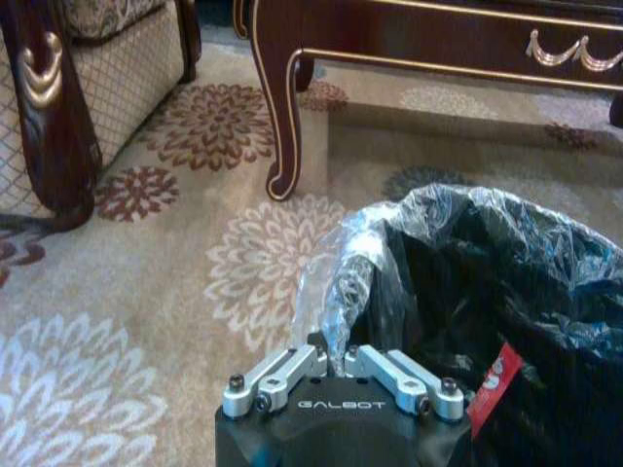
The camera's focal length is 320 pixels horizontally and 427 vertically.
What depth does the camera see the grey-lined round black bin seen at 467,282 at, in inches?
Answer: 9.6 in
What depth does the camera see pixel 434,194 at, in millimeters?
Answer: 234 mm
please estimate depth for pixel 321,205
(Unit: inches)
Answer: 35.1 in
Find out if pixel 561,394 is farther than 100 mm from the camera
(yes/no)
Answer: yes
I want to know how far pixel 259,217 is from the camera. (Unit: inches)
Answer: 32.9 in
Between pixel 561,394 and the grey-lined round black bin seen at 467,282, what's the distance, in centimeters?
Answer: 9.0 cm
